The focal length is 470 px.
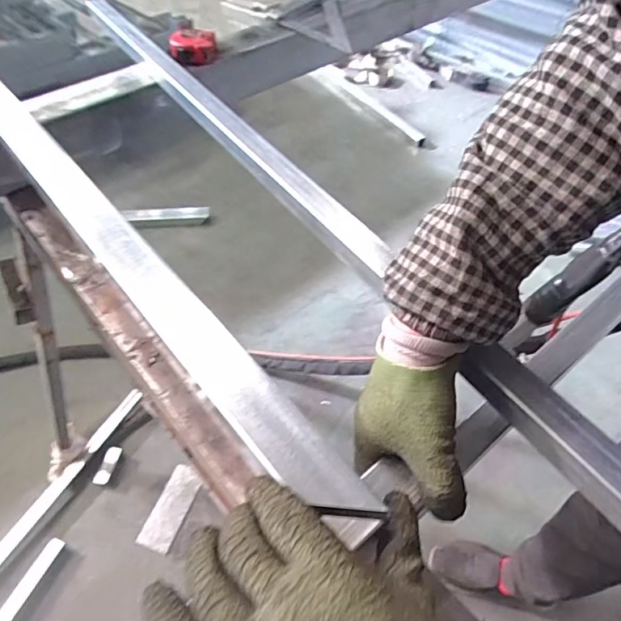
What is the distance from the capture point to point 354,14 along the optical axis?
884mm

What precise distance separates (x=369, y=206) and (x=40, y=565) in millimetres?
1513

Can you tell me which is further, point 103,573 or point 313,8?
point 103,573

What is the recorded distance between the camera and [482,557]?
99.8 centimetres

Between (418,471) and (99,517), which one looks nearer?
(418,471)

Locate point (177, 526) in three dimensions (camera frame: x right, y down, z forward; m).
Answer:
(-0.313, 0.509, 1.104)

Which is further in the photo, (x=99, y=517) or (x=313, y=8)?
(x=99, y=517)

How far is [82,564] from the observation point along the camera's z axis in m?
1.044

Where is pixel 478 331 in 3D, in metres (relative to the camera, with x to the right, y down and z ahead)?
(0.108, 0.014, 0.302)

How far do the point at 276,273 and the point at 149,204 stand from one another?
28.42 inches

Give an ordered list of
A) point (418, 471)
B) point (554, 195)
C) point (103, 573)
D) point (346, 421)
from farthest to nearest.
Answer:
point (346, 421) → point (103, 573) → point (418, 471) → point (554, 195)

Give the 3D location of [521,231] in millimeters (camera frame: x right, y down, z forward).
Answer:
(129, -48, 286)

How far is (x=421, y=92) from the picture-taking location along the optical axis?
2.344m

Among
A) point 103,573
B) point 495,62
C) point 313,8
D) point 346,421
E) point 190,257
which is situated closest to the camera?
point 313,8

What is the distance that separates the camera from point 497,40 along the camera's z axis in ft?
7.303

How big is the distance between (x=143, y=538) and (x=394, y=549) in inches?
39.63

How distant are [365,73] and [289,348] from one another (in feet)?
5.398

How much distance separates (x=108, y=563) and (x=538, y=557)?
916 millimetres

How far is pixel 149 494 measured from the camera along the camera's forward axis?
114.4 cm

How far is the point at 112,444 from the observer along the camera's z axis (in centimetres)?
120.6

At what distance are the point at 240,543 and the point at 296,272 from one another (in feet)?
4.361

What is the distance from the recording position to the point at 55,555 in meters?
1.034

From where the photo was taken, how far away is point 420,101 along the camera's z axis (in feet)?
7.496
